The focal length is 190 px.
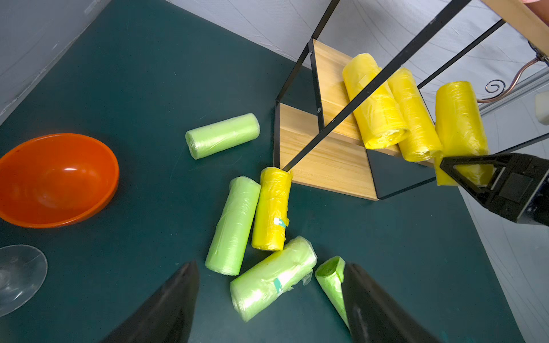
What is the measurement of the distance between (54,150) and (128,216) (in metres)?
0.117

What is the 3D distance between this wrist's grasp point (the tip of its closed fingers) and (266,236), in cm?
21.6

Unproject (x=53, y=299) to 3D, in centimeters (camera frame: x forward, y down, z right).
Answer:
(22.2, 14.5, -25.3)

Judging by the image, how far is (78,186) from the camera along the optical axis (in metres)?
0.260

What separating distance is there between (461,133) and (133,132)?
1.658 ft

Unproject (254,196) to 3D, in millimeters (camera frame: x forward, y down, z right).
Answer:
(327, 48, -30)

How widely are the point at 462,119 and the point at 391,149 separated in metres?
0.097

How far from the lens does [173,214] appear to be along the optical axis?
30.5cm

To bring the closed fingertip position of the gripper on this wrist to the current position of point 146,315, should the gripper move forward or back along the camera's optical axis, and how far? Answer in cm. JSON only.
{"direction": "back", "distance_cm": 3.2}

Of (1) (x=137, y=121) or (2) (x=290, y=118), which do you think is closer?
(1) (x=137, y=121)

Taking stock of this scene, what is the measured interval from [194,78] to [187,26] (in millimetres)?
169

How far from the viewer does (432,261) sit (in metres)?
0.482

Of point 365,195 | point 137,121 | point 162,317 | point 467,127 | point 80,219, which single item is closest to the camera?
point 162,317

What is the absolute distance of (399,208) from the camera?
516mm

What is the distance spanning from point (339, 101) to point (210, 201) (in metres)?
0.262

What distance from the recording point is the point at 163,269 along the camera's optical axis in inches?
10.72

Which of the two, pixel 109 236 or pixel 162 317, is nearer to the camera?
pixel 162 317

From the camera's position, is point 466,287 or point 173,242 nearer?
point 173,242

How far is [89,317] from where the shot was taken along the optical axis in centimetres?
22.7

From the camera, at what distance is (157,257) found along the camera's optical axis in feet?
0.905

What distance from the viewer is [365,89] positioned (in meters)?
0.204

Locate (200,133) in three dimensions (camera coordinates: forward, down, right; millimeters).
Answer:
(333, -53, -124)

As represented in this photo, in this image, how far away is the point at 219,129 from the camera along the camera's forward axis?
1.159ft

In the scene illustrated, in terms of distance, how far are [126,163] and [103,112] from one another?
9.9 centimetres

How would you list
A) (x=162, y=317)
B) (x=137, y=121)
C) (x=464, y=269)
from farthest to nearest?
(x=464, y=269), (x=137, y=121), (x=162, y=317)

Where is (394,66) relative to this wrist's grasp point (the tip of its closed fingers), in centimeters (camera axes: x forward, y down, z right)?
(8.2, -13.6, 11.3)

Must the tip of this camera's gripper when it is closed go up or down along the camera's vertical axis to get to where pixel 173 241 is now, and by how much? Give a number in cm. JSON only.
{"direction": "down", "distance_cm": 5.6}
